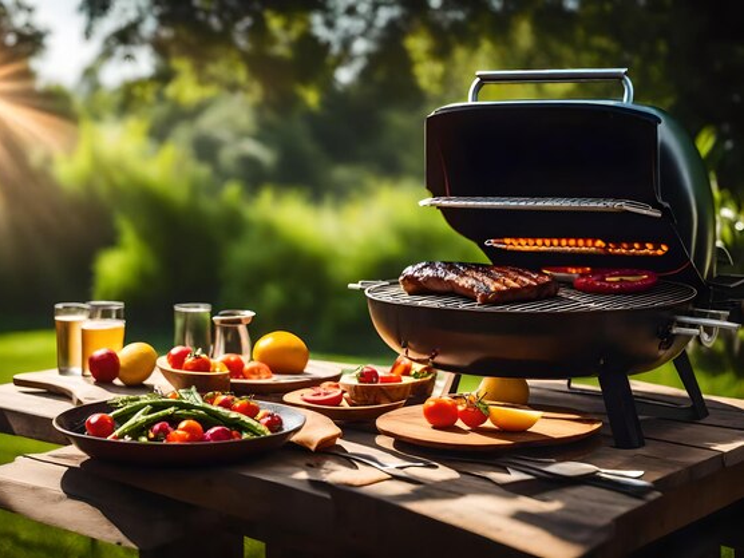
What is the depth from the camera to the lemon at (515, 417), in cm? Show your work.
Edges: (489, 411), (542, 417)
True size parallel to the image plane ≈ 13.7 cm
Size in pixels = √((542 − 489)² + (417 − 411)²) = 53 px
Focal length ≈ 1050 px
Distance = focal length × true size ÷ size in pixels = 1050 × 13.7 ÷ 53 = 271.4 cm
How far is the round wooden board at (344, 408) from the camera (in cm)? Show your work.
Edges: (283, 395), (399, 408)
True size parallel to the image plane ≈ 32.6 cm
Size in pixels = √((399 − 283)² + (408 − 395)²) = 117 px
Distance = focal length × true size ÷ size in pixels = 1050 × 32.6 ÷ 117 = 292.6 cm
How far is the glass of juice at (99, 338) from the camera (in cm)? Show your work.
Edges: (89, 301), (89, 374)
True size parallel to the image plane ≈ 26.2 cm
Size in pixels = 374 − 301 = 73 px
Distance = focal length × true size ÷ size in pixels = 1050 × 26.2 ÷ 73 = 376.8 cm
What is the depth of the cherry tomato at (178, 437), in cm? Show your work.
Edges: (165, 439), (191, 439)
True size parallel to the image plane ≈ 6.4 cm
Size in pixels = 191 − 165 = 26 px
Distance = focal length × true size ÷ size in pixels = 1050 × 6.4 ÷ 26 = 258.5 cm
